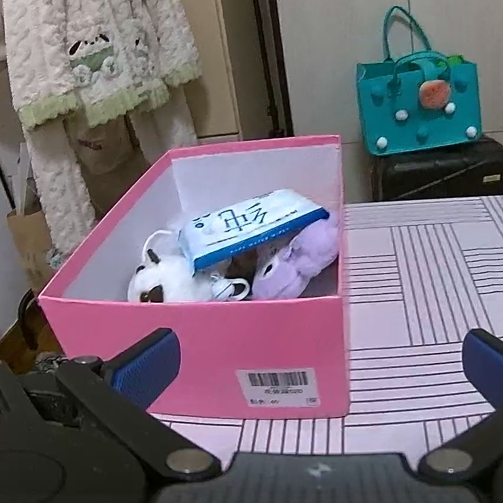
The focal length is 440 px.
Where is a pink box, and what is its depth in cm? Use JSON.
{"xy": [270, 335], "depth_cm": 24.7}
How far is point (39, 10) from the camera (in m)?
0.657
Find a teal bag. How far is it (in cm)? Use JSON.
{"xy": [418, 100], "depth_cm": 99.5}
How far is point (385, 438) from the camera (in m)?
0.271
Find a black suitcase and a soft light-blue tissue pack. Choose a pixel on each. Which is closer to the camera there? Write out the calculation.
Black suitcase: pixel (474, 167), depth: about 102.2 cm
Soft light-blue tissue pack: pixel (237, 228), depth: about 37.6 cm
Comparison: 37.6 < 102.2
Answer: soft light-blue tissue pack
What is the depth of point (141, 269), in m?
0.354
